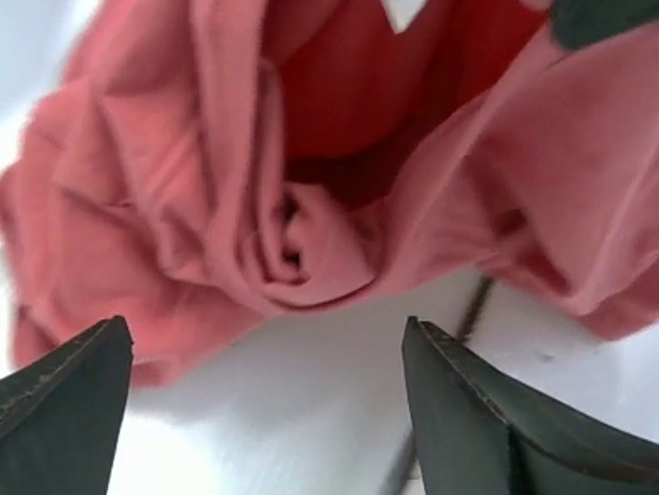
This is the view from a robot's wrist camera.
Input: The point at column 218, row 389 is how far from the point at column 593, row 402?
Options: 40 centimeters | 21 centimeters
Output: 21 centimeters
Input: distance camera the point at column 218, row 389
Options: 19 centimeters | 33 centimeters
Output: 33 centimeters
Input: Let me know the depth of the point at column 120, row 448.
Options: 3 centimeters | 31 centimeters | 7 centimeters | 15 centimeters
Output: 31 centimeters
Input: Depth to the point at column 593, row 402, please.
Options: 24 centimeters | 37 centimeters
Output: 37 centimeters
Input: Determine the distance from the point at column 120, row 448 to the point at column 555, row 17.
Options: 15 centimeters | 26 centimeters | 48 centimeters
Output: 26 centimeters
